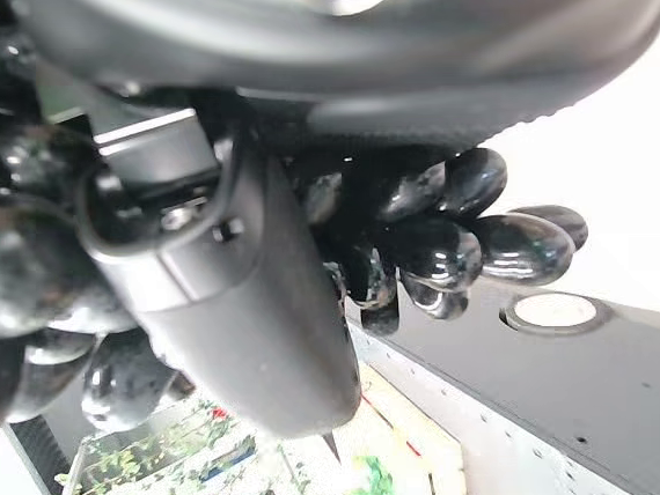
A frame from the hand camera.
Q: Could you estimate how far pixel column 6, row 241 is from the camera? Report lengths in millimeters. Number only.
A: 56
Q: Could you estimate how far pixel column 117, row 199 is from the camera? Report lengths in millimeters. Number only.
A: 58
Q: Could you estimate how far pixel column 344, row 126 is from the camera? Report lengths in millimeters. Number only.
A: 61
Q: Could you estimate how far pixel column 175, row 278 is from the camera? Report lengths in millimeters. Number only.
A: 53
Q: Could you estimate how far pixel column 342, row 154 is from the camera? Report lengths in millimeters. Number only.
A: 87
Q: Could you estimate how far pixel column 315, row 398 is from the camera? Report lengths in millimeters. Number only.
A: 86
